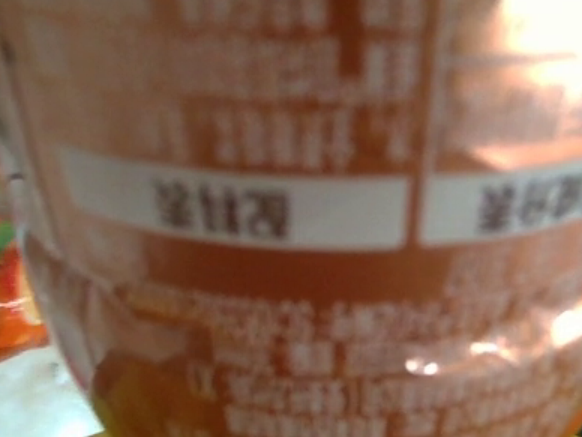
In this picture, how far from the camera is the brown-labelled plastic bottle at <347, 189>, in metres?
about 0.042 m
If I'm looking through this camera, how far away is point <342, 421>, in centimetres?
about 5.2 cm
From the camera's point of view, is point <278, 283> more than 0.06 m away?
no
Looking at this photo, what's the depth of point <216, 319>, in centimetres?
about 4.9 cm
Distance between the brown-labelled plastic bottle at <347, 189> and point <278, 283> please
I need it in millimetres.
about 10 mm
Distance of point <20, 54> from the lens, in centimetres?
about 4.6 cm
